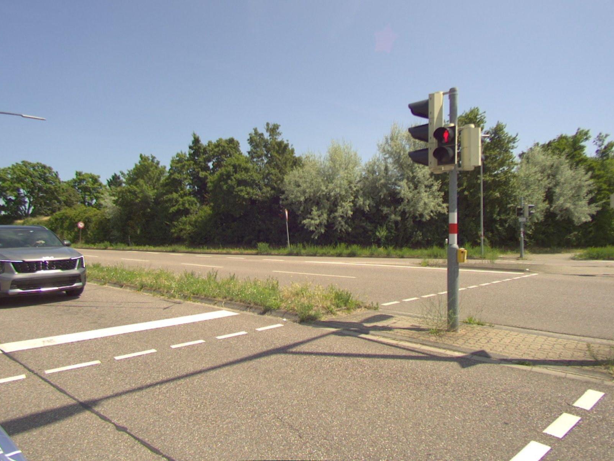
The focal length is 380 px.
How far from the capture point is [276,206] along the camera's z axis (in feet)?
96.8

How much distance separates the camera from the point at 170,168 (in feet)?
119

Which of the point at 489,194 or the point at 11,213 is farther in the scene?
the point at 11,213

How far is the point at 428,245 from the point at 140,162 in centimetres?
2622

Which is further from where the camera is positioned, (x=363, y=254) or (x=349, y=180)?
(x=349, y=180)

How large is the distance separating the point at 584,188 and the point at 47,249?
29.8 metres

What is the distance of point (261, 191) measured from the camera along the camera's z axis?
31.6m

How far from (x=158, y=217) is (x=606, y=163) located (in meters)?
36.8

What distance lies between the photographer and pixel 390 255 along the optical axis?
909 inches

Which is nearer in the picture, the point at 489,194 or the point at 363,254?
the point at 363,254

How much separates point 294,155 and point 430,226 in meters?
13.4

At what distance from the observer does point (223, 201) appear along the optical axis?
29448 mm

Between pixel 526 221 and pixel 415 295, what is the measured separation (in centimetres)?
1775

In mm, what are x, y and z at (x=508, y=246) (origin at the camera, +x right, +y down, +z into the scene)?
(14047, 1062, 27675)

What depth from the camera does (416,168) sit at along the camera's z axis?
2651 cm

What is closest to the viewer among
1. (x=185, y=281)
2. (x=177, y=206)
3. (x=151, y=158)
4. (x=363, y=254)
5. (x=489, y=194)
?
(x=185, y=281)

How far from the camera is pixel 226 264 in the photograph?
1780 centimetres

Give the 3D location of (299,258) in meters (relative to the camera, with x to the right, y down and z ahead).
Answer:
(-0.48, 1.56, 21.80)

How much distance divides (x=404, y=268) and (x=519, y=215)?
15.9 metres

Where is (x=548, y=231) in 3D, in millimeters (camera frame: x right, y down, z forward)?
(16990, 31, 27964)

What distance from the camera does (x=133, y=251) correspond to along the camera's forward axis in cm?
2972

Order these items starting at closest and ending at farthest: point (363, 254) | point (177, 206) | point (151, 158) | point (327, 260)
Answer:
point (327, 260), point (363, 254), point (177, 206), point (151, 158)

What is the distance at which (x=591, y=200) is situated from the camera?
1145 inches
